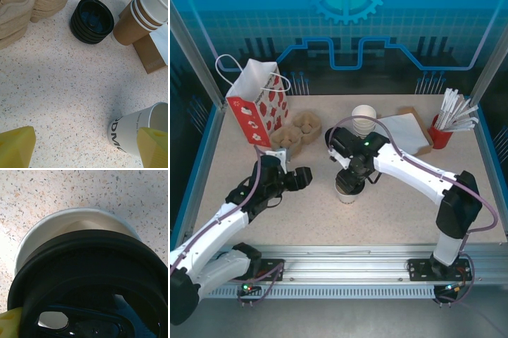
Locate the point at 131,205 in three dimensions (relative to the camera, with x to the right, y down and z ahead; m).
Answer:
(0.056, -0.056, 0.214)

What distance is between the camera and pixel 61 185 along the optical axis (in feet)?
0.69

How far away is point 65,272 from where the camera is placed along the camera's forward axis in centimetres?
7.2

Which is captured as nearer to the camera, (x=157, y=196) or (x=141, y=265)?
(x=141, y=265)

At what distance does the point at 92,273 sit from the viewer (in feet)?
0.23

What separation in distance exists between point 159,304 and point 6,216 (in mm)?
202

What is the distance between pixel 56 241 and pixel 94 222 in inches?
4.45

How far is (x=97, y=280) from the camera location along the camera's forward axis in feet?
0.23

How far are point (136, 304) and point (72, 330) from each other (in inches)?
1.20

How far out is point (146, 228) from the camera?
0.720 feet

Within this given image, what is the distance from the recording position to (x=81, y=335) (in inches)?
3.39

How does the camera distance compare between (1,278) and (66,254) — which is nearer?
(66,254)

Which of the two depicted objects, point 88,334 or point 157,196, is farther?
point 157,196

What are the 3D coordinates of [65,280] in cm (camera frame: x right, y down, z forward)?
(-0.7, 1.0, 6.9)

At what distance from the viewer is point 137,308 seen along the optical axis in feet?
0.26

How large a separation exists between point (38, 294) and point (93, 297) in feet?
0.07

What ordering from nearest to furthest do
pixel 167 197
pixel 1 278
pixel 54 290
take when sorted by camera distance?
pixel 54 290, pixel 167 197, pixel 1 278

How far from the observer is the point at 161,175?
20.5 cm

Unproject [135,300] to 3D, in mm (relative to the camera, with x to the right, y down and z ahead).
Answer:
(21, 19, 76)

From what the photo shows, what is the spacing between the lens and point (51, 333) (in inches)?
3.31

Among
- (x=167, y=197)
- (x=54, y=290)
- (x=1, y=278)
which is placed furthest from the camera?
(x=1, y=278)

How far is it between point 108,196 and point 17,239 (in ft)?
0.39

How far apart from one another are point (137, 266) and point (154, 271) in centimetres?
1.2
